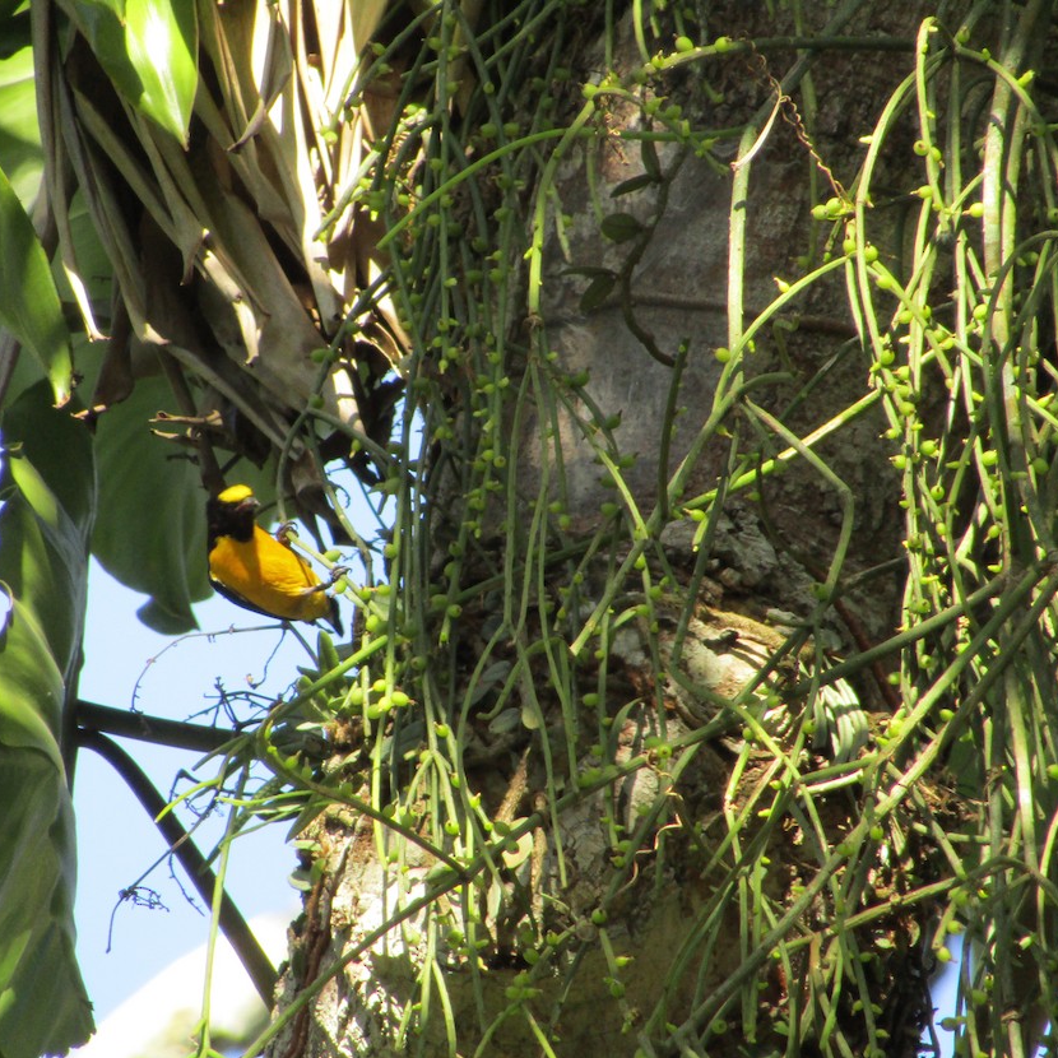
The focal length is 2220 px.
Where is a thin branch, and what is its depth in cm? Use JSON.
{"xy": [191, 863], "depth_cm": 119.8}
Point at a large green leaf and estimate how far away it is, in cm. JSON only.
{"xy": [4, 771], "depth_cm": 123.7}
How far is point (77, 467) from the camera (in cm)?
125.3
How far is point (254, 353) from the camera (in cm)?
113.7
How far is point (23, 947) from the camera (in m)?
1.204
